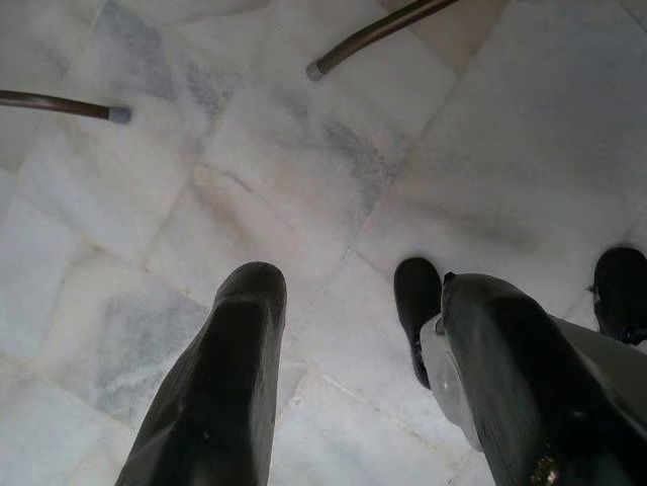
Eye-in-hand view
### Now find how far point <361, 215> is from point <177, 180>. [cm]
Somewhere around 30.6 cm.

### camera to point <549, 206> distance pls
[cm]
Depth: 60.9 cm.

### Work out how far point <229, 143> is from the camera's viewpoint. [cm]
66.1 cm from the camera.

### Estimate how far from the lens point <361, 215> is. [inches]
Looks like 25.2 in.

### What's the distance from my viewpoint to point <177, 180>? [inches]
Maybe 26.6 in.

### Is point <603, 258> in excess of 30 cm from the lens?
yes

